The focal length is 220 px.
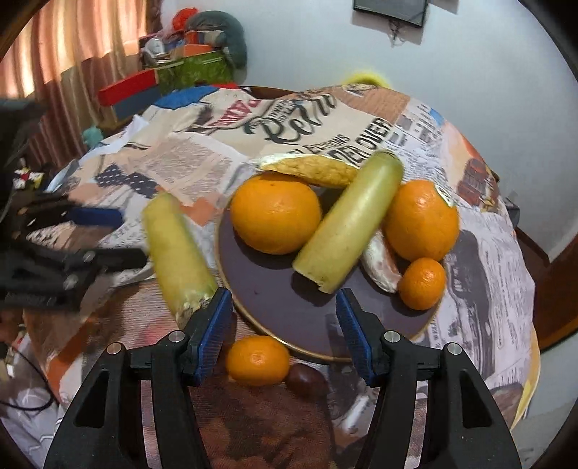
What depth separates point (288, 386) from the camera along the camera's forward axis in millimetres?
108

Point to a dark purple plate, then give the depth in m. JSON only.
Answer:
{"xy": [274, 299], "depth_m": 0.146}

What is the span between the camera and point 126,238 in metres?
0.161

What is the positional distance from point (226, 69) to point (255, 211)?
167.1 cm

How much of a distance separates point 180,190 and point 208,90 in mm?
906

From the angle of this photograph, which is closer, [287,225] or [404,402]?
[404,402]

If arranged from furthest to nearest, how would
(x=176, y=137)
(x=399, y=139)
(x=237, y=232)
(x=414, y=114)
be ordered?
(x=414, y=114) → (x=399, y=139) → (x=176, y=137) → (x=237, y=232)

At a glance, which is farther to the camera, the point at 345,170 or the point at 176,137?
the point at 176,137

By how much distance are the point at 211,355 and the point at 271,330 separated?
0.052 metres

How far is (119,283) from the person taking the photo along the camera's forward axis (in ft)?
0.447

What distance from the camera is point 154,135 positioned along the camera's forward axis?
30.8 cm

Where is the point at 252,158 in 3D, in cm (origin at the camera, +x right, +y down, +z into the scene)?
(-3.3, -8.9, 23.6)

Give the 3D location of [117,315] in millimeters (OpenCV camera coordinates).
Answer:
(-119, 55, 122)

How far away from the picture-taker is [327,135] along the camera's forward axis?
34.8 centimetres

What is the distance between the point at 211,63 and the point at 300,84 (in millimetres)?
629

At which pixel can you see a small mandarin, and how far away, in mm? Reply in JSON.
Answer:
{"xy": [422, 283], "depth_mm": 123}

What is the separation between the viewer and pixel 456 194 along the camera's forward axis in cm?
25.7

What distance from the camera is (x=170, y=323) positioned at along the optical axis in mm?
126

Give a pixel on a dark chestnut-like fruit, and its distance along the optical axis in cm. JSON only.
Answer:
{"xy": [307, 378], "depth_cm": 10.6}

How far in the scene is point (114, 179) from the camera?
0.783 feet
